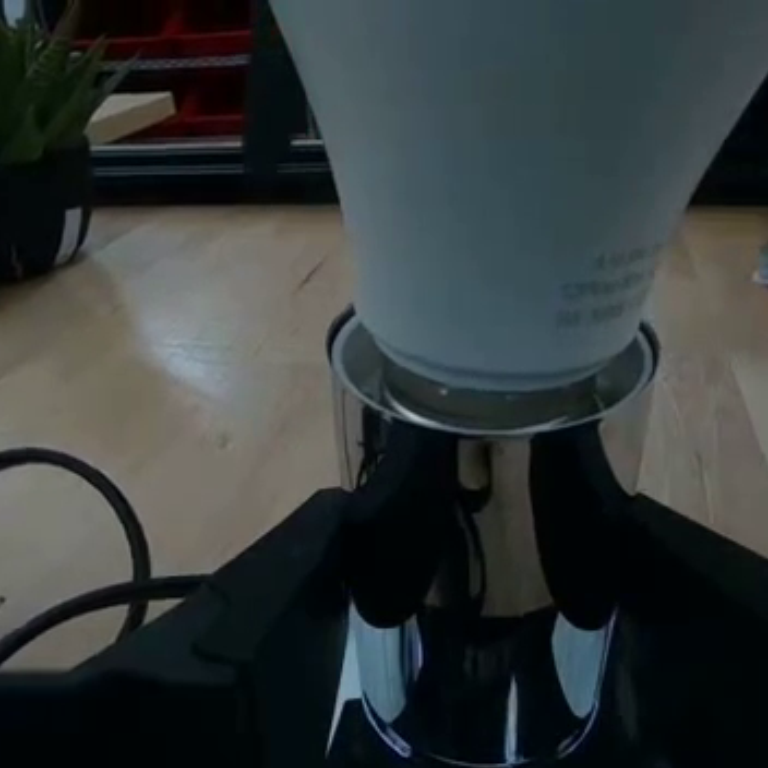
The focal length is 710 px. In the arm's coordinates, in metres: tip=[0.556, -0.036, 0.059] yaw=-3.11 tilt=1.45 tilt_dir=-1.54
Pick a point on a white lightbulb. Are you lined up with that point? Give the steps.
White lightbulb: at (529, 118)
Going straight down, the gripper lands at: (477, 722)
Gap right in the image ≈ 0.000 m
Gap up in the image ≈ -0.027 m (measured parallel to the ground, though from here the point appears above the landing spot)
Image right, in the arm's axes = (cos(yaw), sin(yaw)) = (cos(-3.11), sin(-3.11)) = (-1.000, -0.032)
Image up, in the arm's axes = (-sin(yaw), cos(yaw)) = (0.032, -1.000)
Move = gap right × image right + gap up × image up = 0.000 × (-1.000, -0.032) + (-0.027) × (0.032, -1.000) = (-0.001, 0.027) m
New position = tip + move = (0.556, -0.036) + (-0.001, 0.027) = (0.555, -0.009) m
Distance to move = √((-0.001)² + 0.027²) = 0.027 m
Lined up (within 0.02 m)? 0.027 ≥ 0.02, so no
